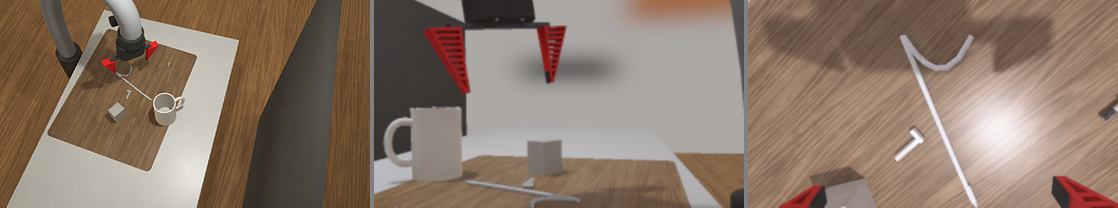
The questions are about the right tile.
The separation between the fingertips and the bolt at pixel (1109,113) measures 18 cm.
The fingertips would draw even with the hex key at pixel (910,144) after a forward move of 12 cm.
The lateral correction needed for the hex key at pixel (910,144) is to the left.
